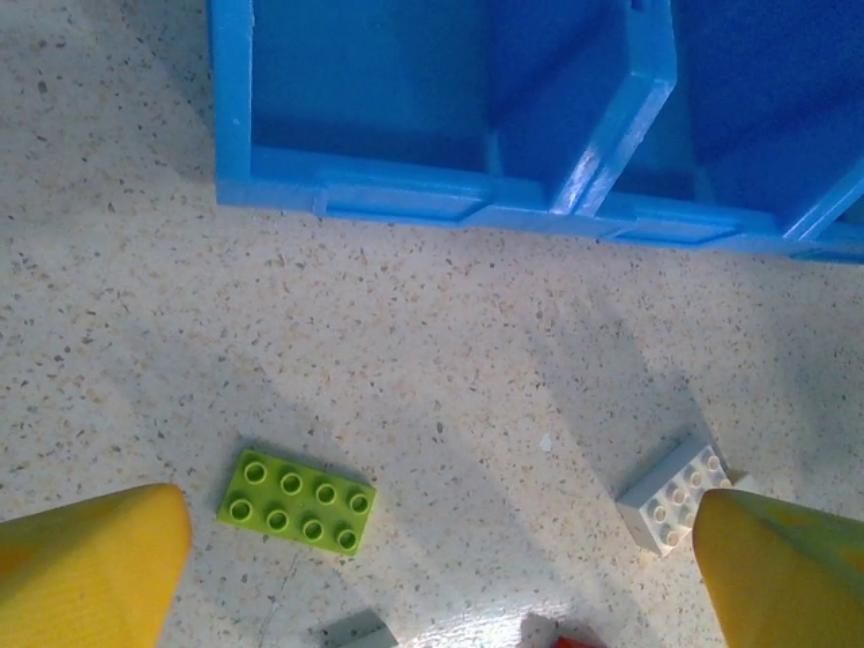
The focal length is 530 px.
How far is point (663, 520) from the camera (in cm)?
28.3
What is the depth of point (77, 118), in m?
0.23
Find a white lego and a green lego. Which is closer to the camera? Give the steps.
White lego: at (658, 509), depth: about 28.4 cm
Green lego: at (280, 498), depth: about 22.8 cm
Compare the depths: 22.8 < 28.4
Closer to the camera: green lego
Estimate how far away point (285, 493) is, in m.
0.23
